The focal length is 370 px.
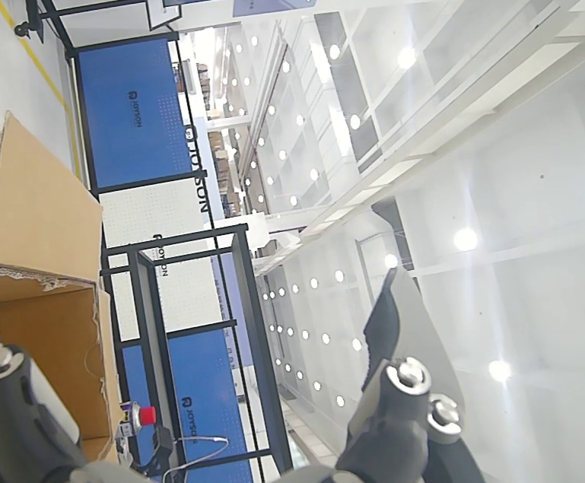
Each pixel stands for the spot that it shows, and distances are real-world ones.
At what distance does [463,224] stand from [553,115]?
1648 millimetres

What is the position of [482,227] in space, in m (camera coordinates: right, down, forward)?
(2.179, -0.163, 4.725)

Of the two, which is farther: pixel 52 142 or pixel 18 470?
pixel 52 142

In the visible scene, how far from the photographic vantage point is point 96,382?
0.48 m

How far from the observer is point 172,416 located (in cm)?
111.3

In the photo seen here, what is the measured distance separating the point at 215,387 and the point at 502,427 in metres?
3.60

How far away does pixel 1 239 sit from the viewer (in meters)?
0.24

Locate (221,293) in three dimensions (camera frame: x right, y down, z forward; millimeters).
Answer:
(-649, 481, 3337)

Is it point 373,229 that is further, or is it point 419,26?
point 373,229

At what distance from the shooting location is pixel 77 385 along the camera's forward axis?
470 mm

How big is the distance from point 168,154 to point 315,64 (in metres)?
2.54

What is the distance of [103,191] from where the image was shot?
3.17m

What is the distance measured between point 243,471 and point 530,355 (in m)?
3.61

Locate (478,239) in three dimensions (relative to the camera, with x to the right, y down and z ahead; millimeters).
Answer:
(2144, -22, 4733)

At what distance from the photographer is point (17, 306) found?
464 mm

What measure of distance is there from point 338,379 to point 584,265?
11.113 ft

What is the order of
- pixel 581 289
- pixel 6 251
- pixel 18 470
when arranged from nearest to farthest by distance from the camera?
pixel 18 470, pixel 6 251, pixel 581 289

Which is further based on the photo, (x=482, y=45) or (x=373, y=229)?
(x=373, y=229)

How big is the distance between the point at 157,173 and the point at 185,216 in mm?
510

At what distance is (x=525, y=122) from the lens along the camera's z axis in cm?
484.4

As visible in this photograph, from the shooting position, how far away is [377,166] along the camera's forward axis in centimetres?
488.6

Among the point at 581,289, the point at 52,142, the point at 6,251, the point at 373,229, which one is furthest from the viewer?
the point at 373,229

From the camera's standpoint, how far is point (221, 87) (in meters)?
4.85
